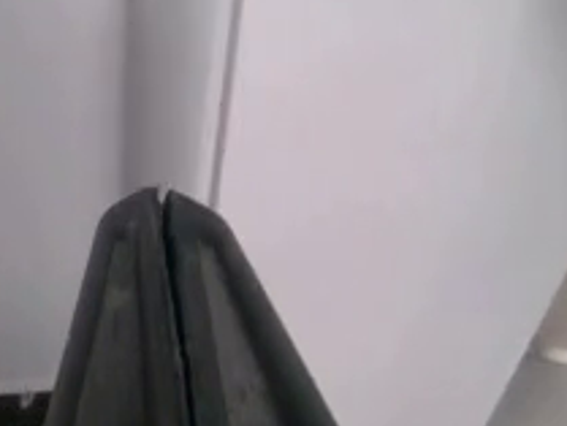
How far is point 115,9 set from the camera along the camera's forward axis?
2.146ft

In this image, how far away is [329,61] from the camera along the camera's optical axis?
1.403 ft

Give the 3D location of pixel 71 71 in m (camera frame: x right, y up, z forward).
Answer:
(-0.164, 0.110, 0.678)

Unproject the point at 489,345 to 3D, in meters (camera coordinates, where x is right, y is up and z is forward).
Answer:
(0.129, -0.087, 0.609)

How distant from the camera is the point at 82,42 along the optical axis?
26.18 inches

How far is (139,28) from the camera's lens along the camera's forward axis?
1.970 feet

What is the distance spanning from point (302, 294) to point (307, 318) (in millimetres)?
23

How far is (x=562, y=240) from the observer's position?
554 millimetres

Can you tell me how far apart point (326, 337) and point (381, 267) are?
62 millimetres

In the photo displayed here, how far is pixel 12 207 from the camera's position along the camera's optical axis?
75.1 cm

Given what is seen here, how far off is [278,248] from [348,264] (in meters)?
0.046

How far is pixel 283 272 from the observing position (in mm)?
514

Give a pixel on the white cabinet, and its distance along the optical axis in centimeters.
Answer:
(416, 166), 48.5 centimeters

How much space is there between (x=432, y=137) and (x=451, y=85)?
0.031 metres

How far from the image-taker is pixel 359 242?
20.23 inches
